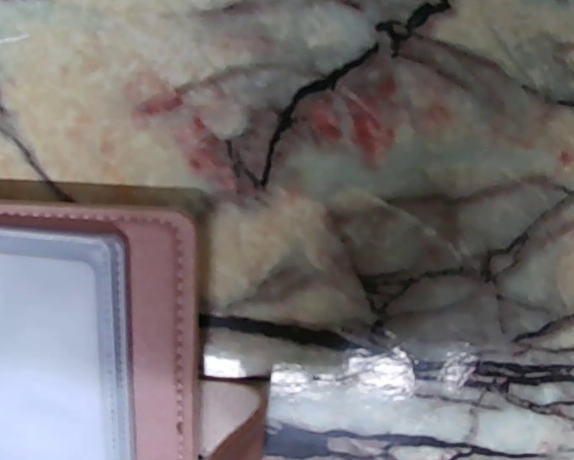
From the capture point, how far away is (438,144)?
11.8 centimetres

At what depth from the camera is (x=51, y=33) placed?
114 millimetres

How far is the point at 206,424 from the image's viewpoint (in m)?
0.132

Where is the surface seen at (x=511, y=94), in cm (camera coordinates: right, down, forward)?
(4.8, -2.8, 11.4)

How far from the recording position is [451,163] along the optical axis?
4.66 inches

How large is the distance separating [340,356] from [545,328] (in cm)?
5.0

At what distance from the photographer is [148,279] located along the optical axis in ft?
0.389

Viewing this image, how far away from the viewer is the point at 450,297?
4.94 inches

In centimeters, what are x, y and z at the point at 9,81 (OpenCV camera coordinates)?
(-6.2, -3.3, 11.7)

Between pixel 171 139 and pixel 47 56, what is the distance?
0.034 metres

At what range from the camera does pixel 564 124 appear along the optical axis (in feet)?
0.378

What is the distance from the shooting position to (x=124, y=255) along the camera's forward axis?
11.6 centimetres

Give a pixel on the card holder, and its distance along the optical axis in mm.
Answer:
(157,357), 121 mm

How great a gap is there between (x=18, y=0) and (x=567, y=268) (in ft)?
0.454
